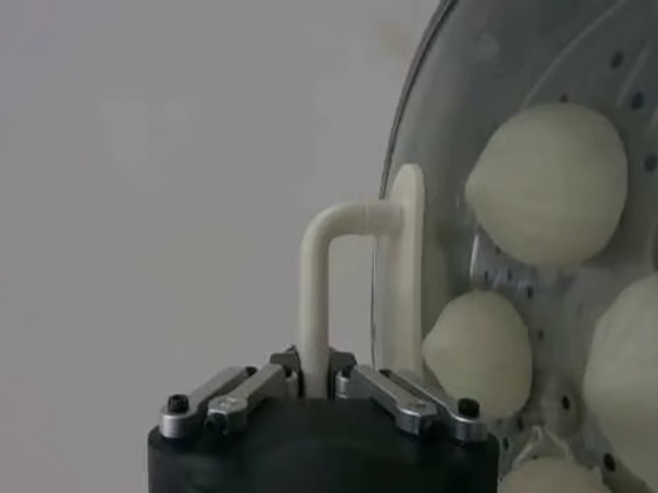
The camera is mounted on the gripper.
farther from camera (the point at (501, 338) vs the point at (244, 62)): The point at (244, 62)
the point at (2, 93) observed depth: 466 millimeters
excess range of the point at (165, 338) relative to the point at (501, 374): 197 millimeters
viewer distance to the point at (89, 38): 485 millimeters
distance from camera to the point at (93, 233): 467 millimeters
